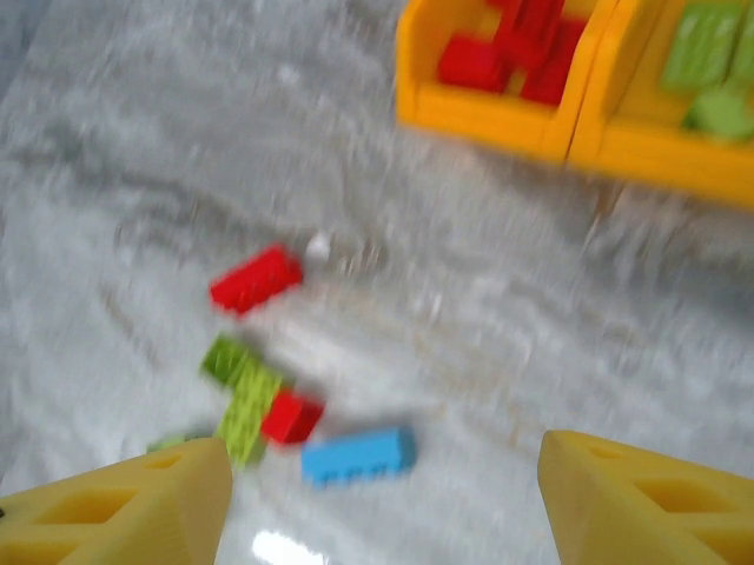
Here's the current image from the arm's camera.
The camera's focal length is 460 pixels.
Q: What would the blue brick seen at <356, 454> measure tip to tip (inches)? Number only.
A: 2.8
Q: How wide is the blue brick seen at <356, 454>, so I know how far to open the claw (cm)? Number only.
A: 2.6
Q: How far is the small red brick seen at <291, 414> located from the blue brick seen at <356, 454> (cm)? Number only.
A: 5.0
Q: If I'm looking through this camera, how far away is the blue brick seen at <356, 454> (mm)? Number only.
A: 266
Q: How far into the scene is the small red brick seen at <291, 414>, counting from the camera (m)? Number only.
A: 0.287
